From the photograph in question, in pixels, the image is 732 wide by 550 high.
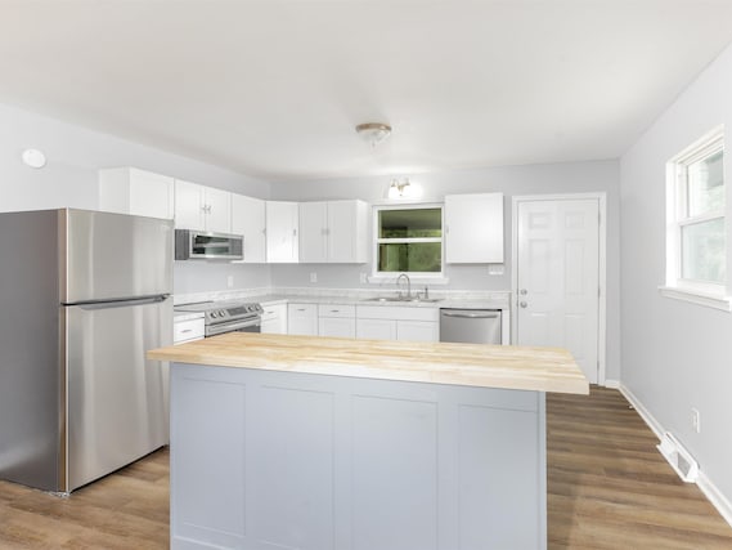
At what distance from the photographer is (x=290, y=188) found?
241 inches

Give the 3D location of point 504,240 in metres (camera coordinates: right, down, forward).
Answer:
(1.55, -0.39, 5.17)

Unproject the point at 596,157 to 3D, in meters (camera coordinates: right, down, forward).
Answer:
(2.36, -1.20, 4.74)

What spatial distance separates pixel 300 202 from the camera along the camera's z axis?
5.77 metres

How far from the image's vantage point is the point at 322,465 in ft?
6.20

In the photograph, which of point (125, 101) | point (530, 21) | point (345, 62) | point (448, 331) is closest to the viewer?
point (530, 21)

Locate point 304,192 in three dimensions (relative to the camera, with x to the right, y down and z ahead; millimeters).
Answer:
(-802, -1071, 6037)

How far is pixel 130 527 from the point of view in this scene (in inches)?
92.9

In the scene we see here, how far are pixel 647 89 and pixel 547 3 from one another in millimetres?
1392

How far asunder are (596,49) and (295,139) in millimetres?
2442

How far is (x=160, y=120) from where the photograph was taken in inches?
137

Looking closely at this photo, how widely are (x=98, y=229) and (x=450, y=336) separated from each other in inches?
128

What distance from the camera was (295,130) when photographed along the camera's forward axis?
374cm

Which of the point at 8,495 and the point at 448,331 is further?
the point at 448,331

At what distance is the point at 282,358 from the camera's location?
1.94 m

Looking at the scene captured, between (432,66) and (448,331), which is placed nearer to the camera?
(432,66)

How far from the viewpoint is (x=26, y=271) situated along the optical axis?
279 centimetres

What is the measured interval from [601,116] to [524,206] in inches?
68.9

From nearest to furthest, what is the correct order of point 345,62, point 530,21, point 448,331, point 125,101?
1. point 530,21
2. point 345,62
3. point 125,101
4. point 448,331

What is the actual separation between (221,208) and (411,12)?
3.20 metres

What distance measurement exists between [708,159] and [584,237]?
81.8 inches

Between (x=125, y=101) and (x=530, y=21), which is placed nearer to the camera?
(x=530, y=21)

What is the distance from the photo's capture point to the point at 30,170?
3.24 meters
